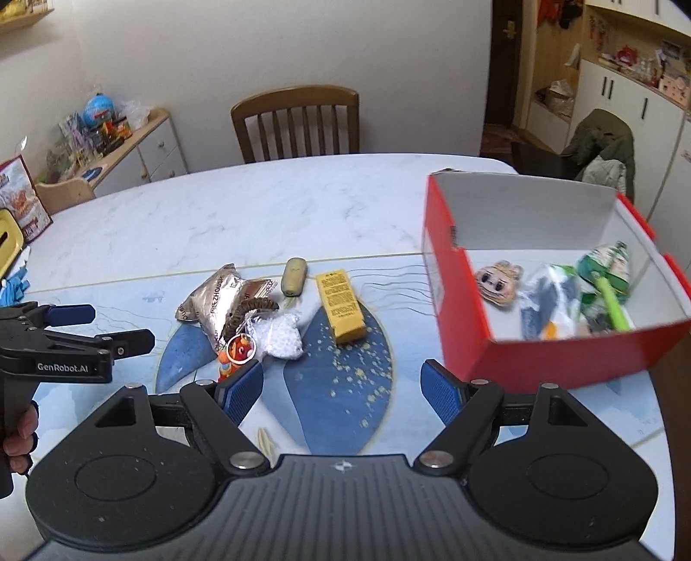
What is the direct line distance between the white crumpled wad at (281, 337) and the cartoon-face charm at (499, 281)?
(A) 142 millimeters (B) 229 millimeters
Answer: (B) 229 millimeters
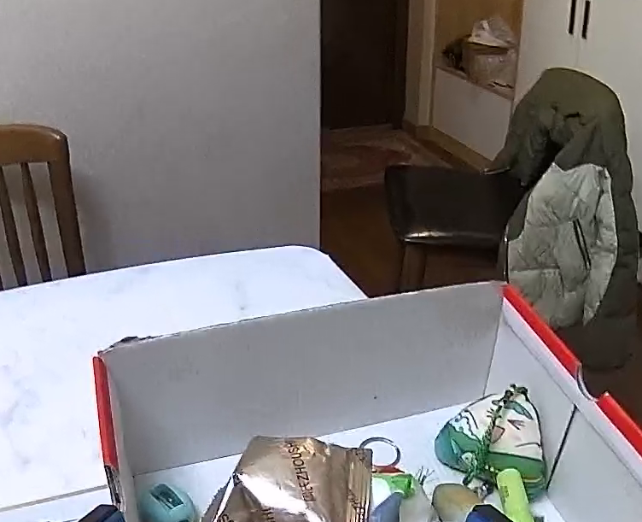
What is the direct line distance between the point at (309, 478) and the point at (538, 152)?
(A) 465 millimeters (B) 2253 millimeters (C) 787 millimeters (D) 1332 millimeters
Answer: (D) 1332 millimeters
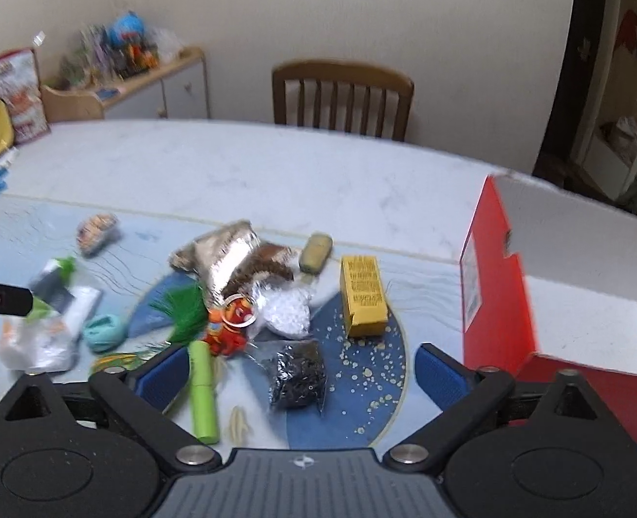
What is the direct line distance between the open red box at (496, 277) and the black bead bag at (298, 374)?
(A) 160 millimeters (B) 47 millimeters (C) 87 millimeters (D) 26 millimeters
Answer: (A) 160 millimeters
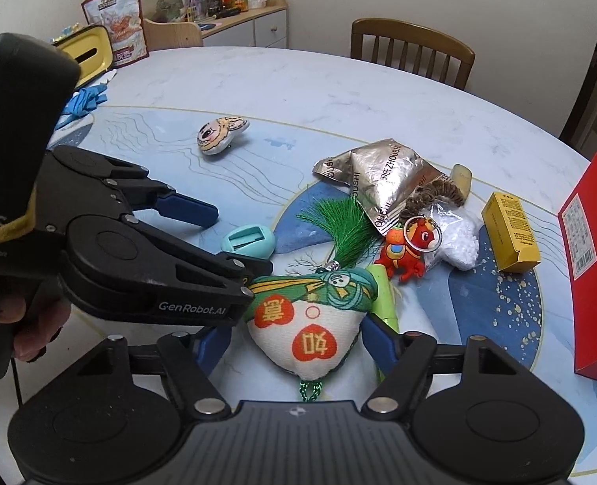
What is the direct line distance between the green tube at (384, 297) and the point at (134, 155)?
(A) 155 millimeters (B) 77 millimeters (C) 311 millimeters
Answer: (C) 311 millimeters
